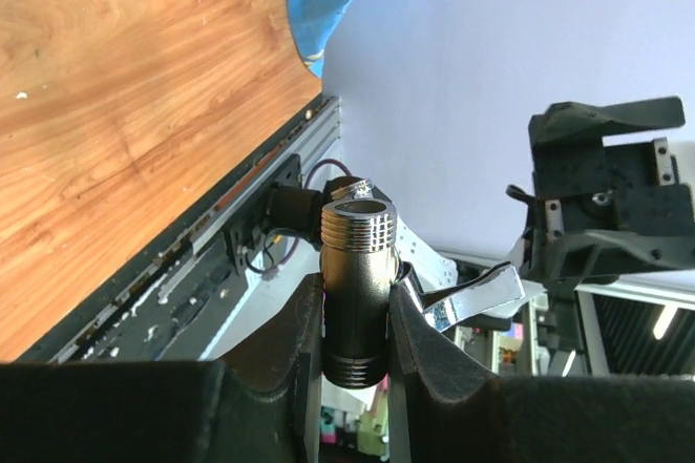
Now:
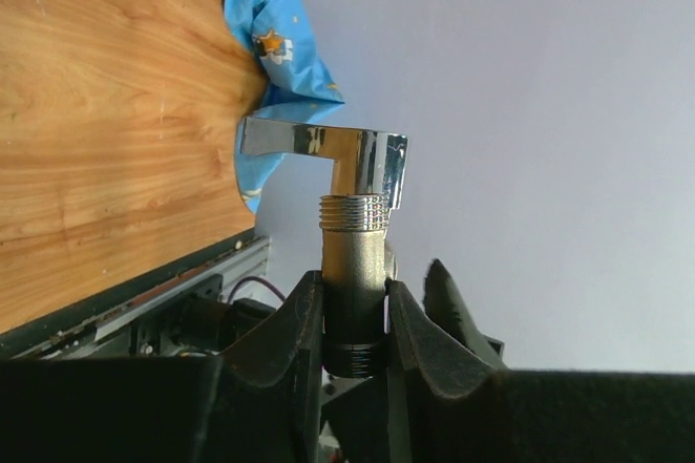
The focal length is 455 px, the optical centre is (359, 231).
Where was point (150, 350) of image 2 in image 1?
[246, 249]
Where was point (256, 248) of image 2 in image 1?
[327, 113]
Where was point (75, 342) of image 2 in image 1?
[176, 262]
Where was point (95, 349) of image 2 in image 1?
[195, 262]
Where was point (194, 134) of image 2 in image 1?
[240, 5]
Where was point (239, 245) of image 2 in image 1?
[309, 114]
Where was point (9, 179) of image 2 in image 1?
[61, 127]
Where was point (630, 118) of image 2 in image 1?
out of view
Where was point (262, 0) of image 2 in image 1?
out of view
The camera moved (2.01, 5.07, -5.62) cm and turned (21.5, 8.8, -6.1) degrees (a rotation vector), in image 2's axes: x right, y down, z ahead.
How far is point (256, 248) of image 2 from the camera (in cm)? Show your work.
Match in image 1: (327, 113)
Lens distortion: small
Without the rotation = (327, 113) rotated by (-21.5, -8.8, 6.1) degrees = (260, 279)
Disparity in y = 279 - 248 = 31 px
Pixels from centre = 279 - 231 = 48 px
Depth = (focal length * move down - pixels from centre * move ahead) / disparity = (455 * 5.07 - 48 * (-5.62)) / 31 = (2306.85 - (-269.76)) / 31 = 2576.61 / 31 = 83.1 cm
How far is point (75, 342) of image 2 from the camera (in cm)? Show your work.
Match in image 1: (176, 262)
Lens distortion: small
Without the rotation = (176, 262) rotated by (-21.5, -8.8, 6.1) degrees = (51, 429)
Disparity in y = 429 - 342 = 87 px
Pixels from centre = 429 - 231 = 198 px
Depth = (focal length * move down - pixels from centre * move ahead) / disparity = (455 * 5.07 - 198 * (-5.62)) / 87 = (2306.85 - (-1112.76)) / 87 = 3419.61 / 87 = 39.3 cm
